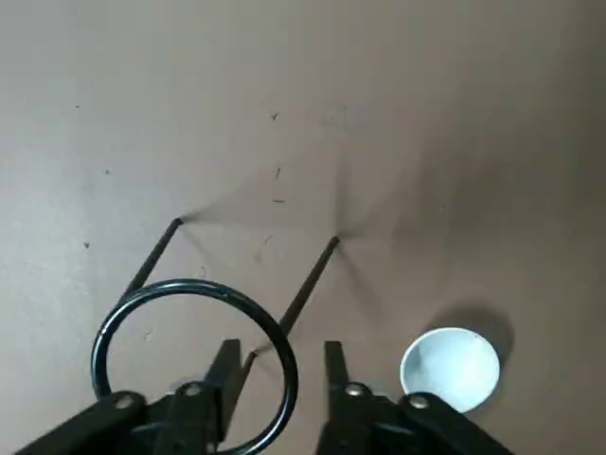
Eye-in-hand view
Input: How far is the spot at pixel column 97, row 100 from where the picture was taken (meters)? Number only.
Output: 0.241
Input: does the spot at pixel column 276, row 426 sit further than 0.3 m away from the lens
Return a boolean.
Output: False
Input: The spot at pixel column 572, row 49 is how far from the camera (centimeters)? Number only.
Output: 22.1
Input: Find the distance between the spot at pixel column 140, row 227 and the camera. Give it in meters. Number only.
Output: 0.258
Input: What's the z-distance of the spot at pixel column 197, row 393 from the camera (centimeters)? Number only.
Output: 10.6
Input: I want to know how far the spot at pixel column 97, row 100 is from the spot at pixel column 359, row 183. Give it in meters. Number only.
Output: 0.182
